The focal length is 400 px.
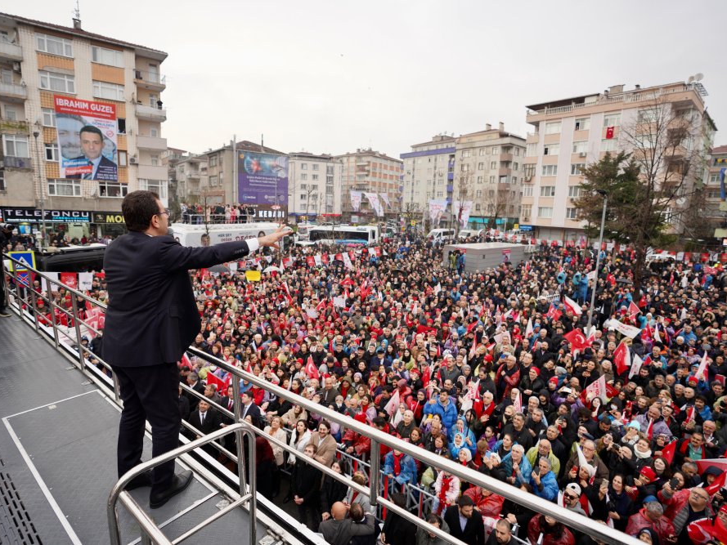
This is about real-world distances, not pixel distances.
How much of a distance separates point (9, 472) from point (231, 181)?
211ft

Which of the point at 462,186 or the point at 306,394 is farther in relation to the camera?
the point at 462,186

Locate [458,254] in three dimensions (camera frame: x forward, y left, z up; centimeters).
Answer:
(2475, -588, 111)

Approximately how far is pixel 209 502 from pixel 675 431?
731 centimetres

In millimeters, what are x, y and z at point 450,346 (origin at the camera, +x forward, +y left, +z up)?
(10531, -2286, -1963)

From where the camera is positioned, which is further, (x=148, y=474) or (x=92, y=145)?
(x=92, y=145)

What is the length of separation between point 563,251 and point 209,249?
33399mm

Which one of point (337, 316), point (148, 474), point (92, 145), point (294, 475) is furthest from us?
point (92, 145)

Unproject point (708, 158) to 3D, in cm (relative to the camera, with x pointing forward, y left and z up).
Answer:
(5417, -4687, 1543)

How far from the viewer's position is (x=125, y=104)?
3369cm

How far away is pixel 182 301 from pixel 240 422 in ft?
2.74

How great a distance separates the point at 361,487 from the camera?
202 cm

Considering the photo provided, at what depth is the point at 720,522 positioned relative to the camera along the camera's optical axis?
4.26 m

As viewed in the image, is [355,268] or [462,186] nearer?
[355,268]

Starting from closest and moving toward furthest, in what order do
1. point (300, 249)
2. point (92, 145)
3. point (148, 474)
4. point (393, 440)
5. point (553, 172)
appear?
point (393, 440) → point (148, 474) → point (92, 145) → point (300, 249) → point (553, 172)

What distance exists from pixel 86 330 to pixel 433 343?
31.0ft

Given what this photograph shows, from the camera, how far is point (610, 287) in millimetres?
18510

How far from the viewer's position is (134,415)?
2.67 m

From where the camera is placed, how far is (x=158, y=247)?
2387 mm

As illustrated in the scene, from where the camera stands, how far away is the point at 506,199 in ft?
208

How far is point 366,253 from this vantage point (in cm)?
2767

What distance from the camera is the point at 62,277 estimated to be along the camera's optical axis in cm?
1281

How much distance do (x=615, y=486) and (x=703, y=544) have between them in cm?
91
